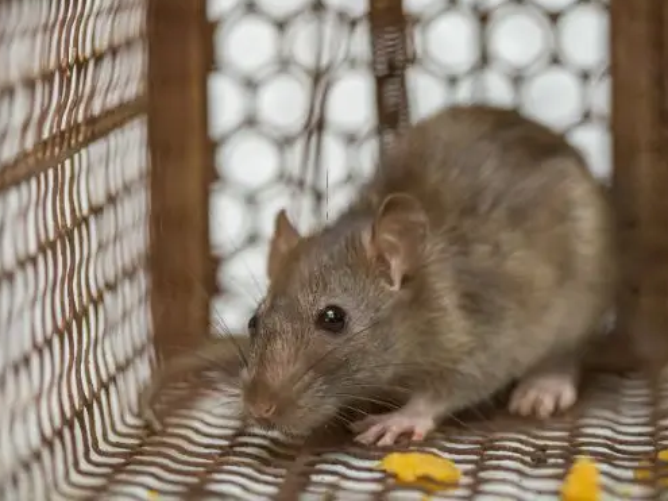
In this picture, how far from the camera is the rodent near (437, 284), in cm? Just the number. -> 41.6
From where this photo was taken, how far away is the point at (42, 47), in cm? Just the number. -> 37.6
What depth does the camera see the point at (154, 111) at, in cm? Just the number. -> 46.8
